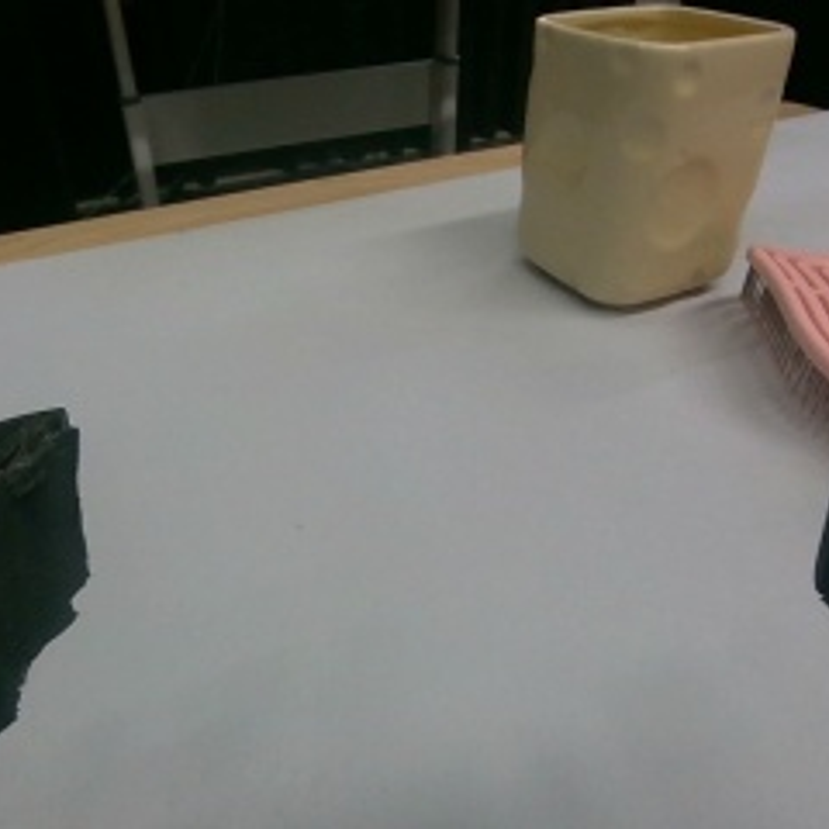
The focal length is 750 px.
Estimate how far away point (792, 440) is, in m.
0.264
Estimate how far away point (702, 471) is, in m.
0.251
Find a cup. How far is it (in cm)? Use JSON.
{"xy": [658, 81], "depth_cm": 27.6}
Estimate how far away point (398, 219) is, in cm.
43.1
